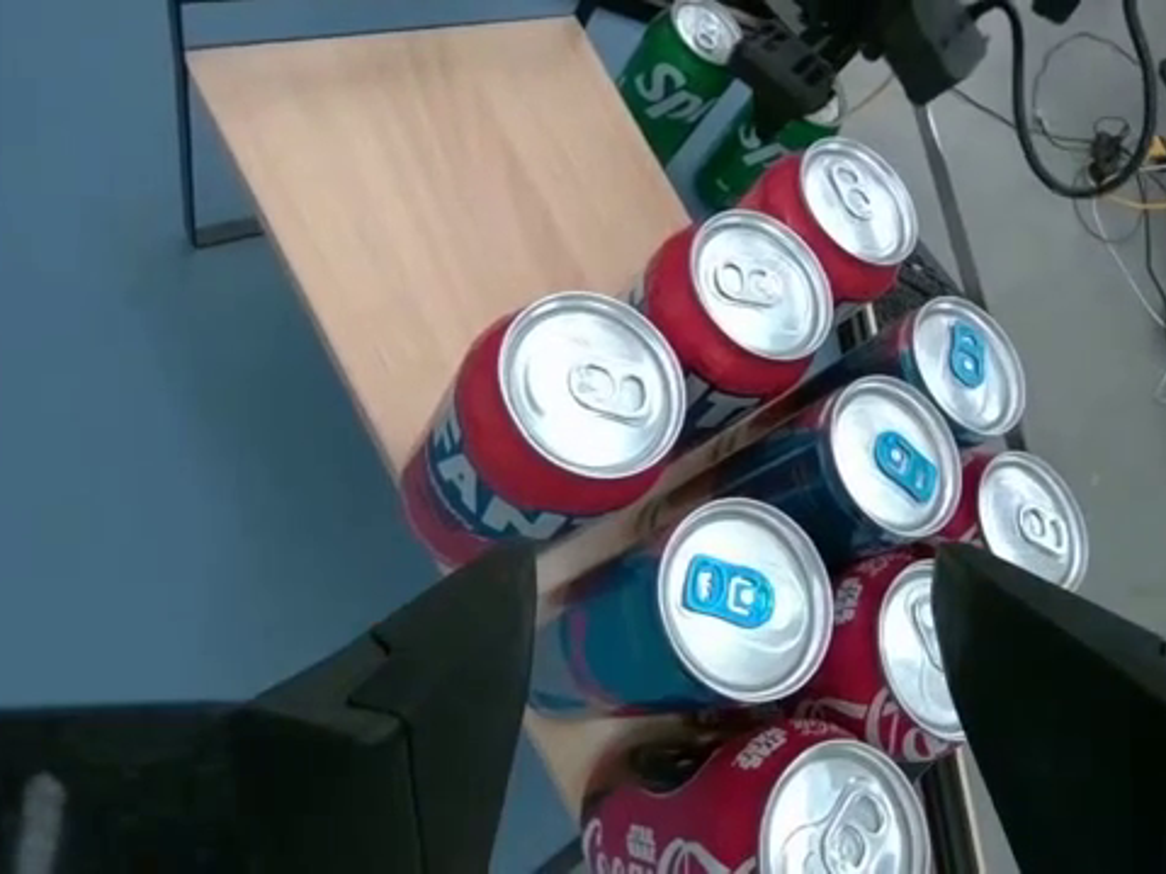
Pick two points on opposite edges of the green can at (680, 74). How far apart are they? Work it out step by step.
Actual span ≈ 6.2 cm
Edges: (641, 43), (715, 102)
Apparent span = sqrt((715 - 641)^2 + (102 - 43)^2) = 95 px
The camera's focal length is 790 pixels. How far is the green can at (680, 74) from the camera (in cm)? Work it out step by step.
Depth = focal length * actual span / apparent span = 790 * 6.2 / 95 = 51.6 cm
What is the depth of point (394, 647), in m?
0.071
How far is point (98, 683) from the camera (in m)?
0.351
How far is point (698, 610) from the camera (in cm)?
19.3
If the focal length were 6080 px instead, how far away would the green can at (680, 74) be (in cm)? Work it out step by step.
Depth = focal length * actual span / apparent span = 6080 * 6.2 / 95 = 396.8 cm
